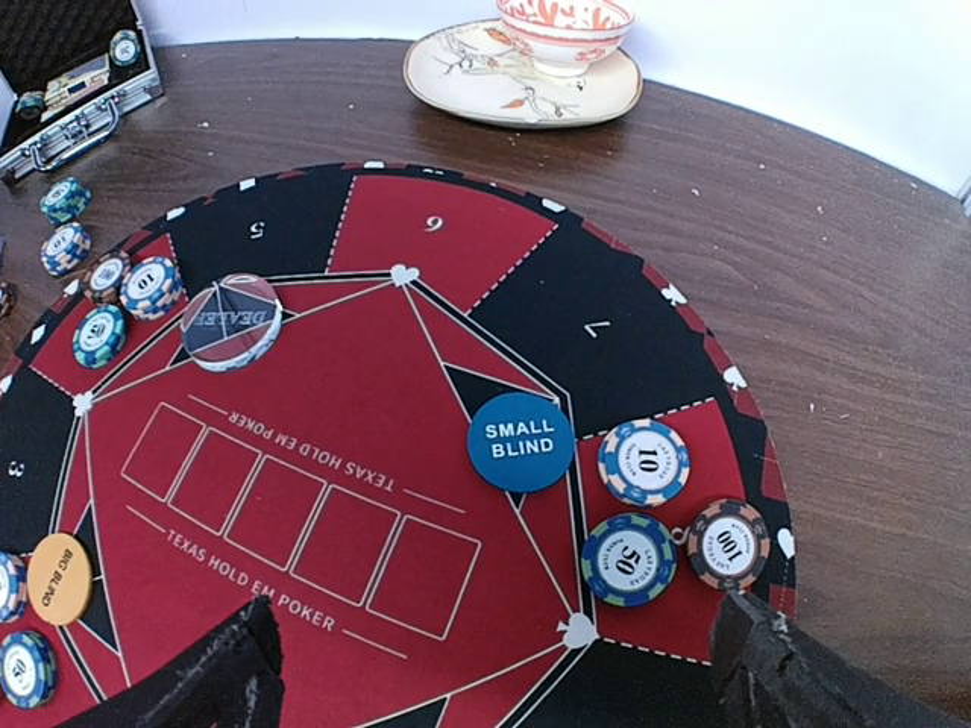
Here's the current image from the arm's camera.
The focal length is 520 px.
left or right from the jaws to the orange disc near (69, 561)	left
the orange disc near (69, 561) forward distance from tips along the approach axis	6.5 centimeters
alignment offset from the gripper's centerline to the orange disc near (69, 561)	left by 21.6 centimeters, down by 8.0 centimeters
